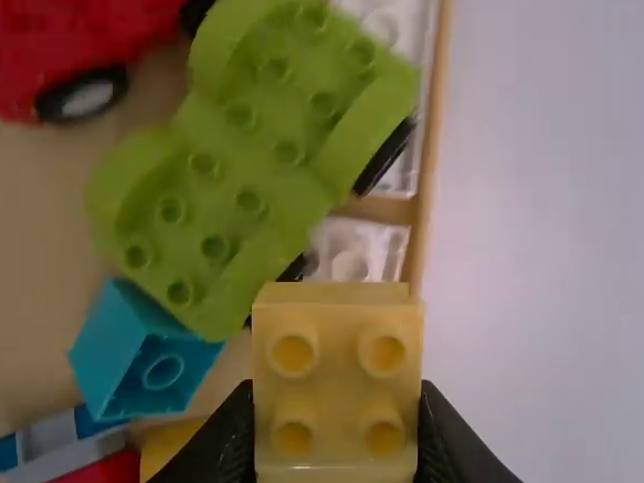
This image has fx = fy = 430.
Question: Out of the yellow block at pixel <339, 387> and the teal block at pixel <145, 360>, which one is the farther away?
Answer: teal block

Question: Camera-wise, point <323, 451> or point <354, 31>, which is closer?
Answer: point <323, 451>

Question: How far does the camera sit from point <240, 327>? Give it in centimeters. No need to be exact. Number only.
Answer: 12

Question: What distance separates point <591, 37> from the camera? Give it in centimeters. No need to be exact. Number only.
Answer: 15

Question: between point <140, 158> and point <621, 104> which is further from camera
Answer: point <621, 104>

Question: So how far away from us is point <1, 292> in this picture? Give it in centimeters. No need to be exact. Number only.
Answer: 15

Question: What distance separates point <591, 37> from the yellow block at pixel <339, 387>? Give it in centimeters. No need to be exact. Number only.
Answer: 15

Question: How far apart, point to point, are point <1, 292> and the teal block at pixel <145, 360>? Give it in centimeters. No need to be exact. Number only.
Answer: 6

